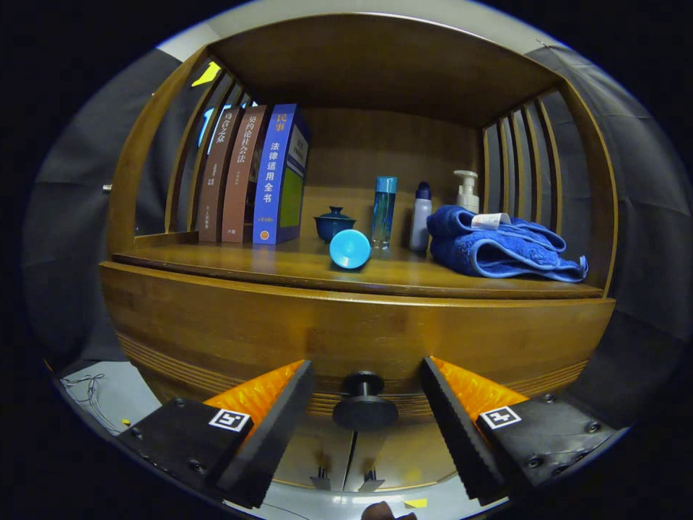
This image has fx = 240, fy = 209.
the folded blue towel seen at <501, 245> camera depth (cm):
18.4
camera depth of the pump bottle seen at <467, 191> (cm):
39.5
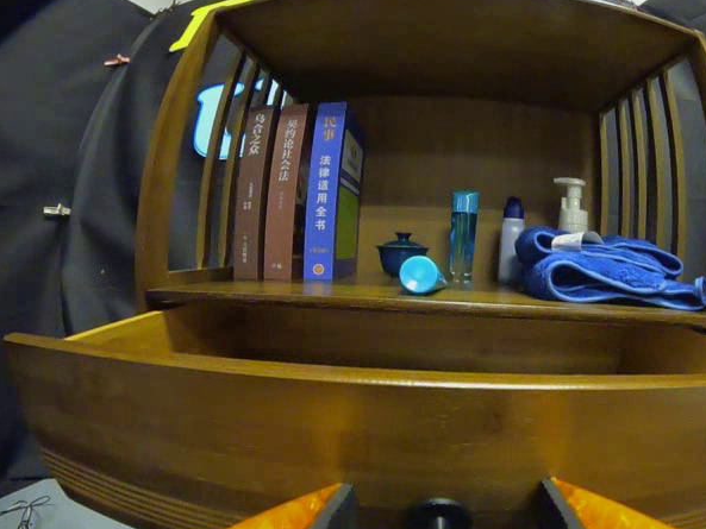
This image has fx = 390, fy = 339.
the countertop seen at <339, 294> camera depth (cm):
31.4
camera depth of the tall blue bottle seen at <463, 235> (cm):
52.6
